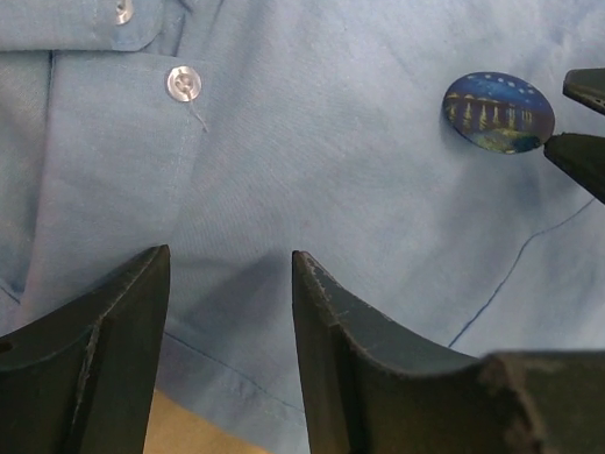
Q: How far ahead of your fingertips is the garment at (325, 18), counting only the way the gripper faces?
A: Around 74 mm forward.
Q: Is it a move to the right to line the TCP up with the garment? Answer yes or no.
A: yes
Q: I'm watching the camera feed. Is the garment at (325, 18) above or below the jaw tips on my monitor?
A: The garment at (325, 18) appears above the jaw tips in the camera image.
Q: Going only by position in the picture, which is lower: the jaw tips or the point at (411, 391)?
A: In the picture, the point at (411, 391) appears lower than the jaw tips.
